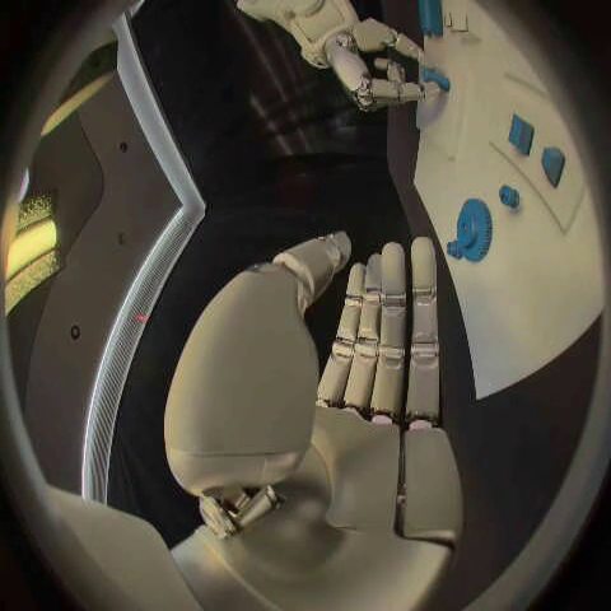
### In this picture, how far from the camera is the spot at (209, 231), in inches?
About 45.3 in.

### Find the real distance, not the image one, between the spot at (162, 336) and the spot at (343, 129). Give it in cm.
Straight line: 149.6 cm.

